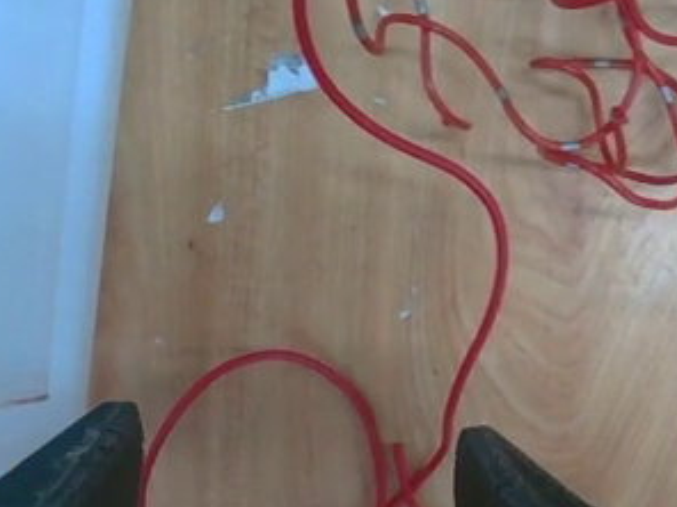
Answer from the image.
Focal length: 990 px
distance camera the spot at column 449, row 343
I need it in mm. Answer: Approximately 187 millimeters
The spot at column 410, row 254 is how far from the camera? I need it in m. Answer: Approximately 0.184 meters
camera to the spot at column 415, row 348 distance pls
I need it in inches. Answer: Approximately 7.4 inches
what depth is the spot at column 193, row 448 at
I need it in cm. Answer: Approximately 19.9 centimeters
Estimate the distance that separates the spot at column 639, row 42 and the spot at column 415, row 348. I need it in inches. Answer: Approximately 2.6 inches
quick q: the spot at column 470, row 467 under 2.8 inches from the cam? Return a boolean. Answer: False
